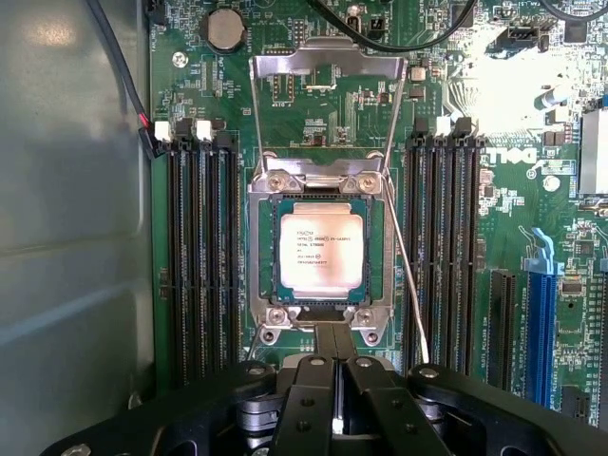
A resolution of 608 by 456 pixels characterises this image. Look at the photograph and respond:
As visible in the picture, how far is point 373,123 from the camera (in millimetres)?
197

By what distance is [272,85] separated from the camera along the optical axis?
19.7 cm

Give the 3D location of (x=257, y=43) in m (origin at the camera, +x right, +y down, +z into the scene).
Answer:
(-0.024, -0.100, 0.196)

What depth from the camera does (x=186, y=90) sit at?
0.650 ft

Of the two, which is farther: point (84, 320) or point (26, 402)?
point (84, 320)

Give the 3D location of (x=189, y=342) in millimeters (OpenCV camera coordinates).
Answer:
(-63, 60, 205)

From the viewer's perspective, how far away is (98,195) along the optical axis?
0.157 meters

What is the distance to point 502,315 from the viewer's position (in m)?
0.196

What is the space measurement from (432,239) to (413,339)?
55 millimetres

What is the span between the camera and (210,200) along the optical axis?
0.198 meters

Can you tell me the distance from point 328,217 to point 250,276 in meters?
0.053

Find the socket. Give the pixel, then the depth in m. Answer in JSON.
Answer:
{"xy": [261, 266], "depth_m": 0.201}

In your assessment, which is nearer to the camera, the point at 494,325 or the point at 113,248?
the point at 113,248

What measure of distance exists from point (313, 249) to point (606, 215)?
0.157 metres

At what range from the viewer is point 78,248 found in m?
0.143

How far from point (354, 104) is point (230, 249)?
3.99 inches

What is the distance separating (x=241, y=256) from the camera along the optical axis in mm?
201

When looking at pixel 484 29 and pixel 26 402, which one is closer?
pixel 26 402
